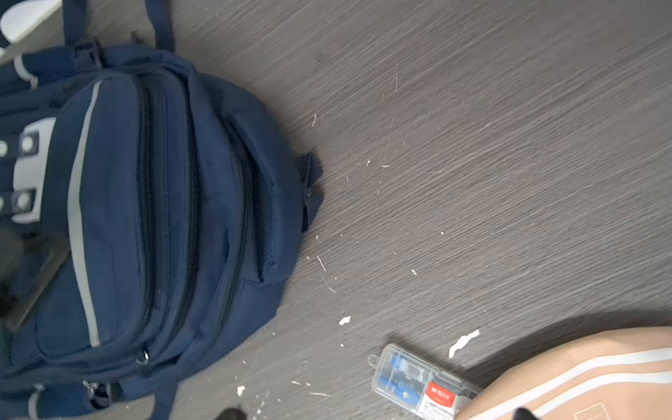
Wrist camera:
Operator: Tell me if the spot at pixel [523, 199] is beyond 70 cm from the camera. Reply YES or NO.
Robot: NO
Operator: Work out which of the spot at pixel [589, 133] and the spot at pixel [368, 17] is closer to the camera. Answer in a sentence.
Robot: In the comparison between the spot at pixel [589, 133] and the spot at pixel [368, 17], the closer to the camera is the spot at pixel [589, 133].
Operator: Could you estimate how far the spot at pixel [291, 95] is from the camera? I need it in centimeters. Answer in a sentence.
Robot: Relative to the camera, the spot at pixel [291, 95] sits at a depth of 39.2 cm.
